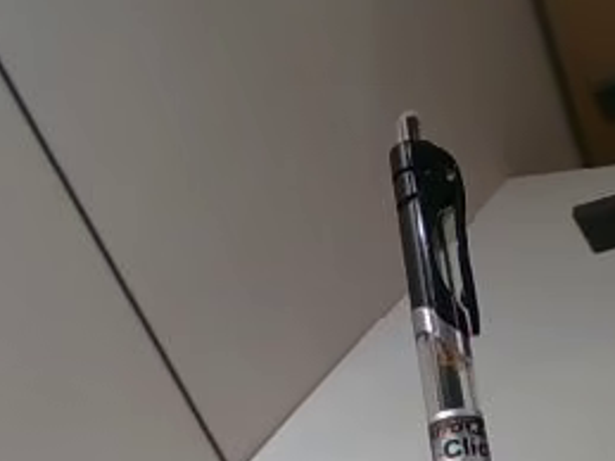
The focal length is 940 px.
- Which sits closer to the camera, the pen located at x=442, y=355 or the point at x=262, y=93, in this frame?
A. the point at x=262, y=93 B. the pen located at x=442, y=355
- B. the pen located at x=442, y=355
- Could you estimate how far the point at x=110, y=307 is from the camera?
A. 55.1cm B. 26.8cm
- A. 55.1cm
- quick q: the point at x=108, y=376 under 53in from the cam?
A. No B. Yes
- B. Yes
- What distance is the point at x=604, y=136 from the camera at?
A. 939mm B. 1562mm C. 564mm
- A. 939mm
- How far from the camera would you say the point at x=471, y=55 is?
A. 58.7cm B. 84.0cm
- B. 84.0cm
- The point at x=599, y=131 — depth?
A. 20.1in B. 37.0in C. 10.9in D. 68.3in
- B. 37.0in
